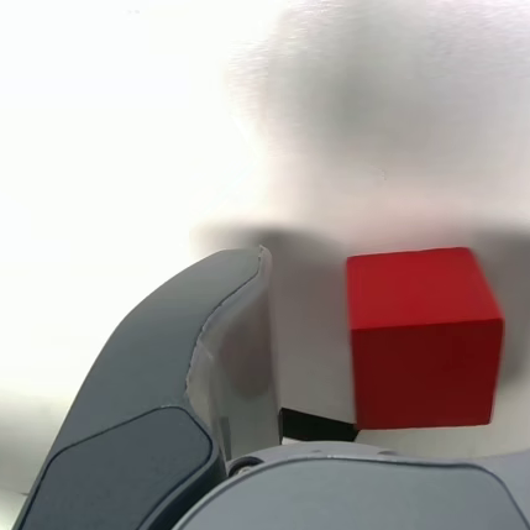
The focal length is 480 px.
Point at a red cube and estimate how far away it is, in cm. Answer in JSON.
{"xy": [423, 309], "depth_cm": 12.3}
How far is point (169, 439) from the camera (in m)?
0.07
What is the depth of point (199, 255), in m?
0.16
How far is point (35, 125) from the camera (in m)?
0.14
